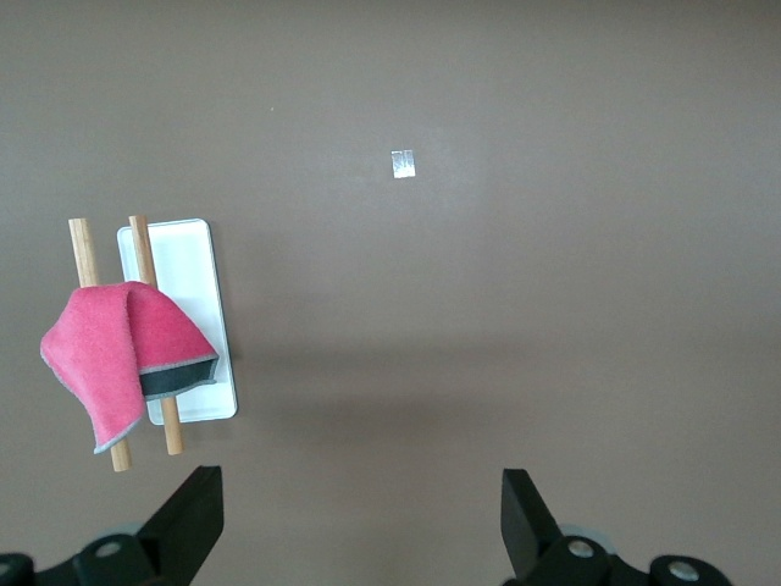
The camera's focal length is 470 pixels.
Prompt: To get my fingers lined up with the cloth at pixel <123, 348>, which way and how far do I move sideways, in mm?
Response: left: 233mm

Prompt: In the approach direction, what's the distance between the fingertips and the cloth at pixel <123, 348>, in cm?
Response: 25.7cm

